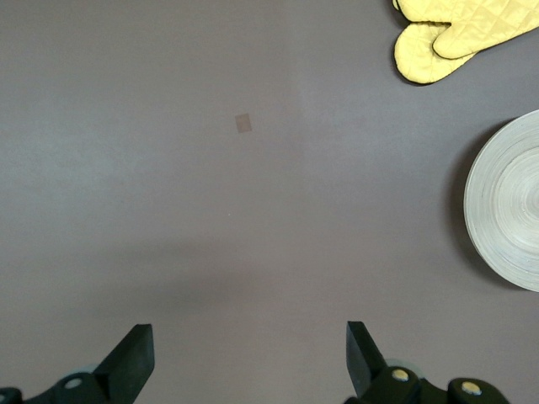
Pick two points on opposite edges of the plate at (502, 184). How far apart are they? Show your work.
Actual size ≈ 23.5 cm
Edges: (501, 129), (501, 275)
Apparent size = 275 - 129 = 146 px
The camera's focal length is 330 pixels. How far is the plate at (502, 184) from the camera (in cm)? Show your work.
Depth = focal length × actual size / apparent size = 330 × 23.5 / 146 = 53.1 cm
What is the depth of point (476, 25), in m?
0.503
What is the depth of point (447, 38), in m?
0.508
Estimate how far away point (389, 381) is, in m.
0.101
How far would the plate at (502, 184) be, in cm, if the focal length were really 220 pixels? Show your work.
Depth = focal length × actual size / apparent size = 220 × 23.5 / 146 = 35.4 cm
